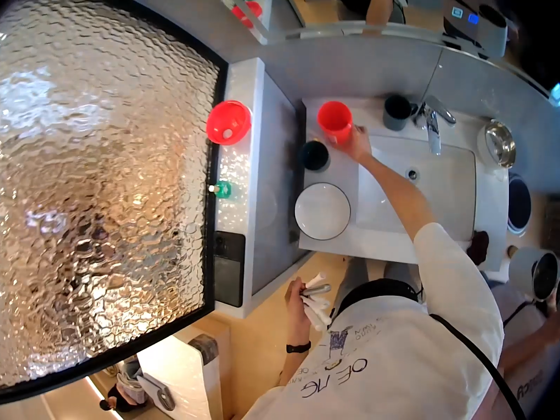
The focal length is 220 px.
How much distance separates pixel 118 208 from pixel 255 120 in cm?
31.8

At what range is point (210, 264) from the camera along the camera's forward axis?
0.454 metres

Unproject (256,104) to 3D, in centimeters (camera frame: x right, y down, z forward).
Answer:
(-4.7, -23.1, 42.8)

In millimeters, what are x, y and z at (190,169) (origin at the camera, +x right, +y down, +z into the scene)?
(-174, -82, 393)

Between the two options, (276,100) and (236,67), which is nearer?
(236,67)

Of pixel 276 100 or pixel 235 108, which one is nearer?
pixel 235 108

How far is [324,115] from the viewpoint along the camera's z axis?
0.500m

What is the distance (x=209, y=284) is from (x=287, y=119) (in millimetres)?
540

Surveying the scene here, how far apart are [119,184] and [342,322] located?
0.524 meters

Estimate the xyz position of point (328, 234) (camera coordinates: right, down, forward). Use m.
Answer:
(0.153, 0.073, 0.661)

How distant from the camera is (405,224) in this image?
0.397 metres

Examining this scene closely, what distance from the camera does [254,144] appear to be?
43.5 centimetres

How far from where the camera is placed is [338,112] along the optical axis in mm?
493

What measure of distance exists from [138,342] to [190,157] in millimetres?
368

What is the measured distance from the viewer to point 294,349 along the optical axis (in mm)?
433

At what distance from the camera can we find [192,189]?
1.316ft

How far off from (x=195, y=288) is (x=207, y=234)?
0.126 m

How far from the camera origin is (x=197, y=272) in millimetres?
429

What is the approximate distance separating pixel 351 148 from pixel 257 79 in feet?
1.007

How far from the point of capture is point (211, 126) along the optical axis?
41.2cm
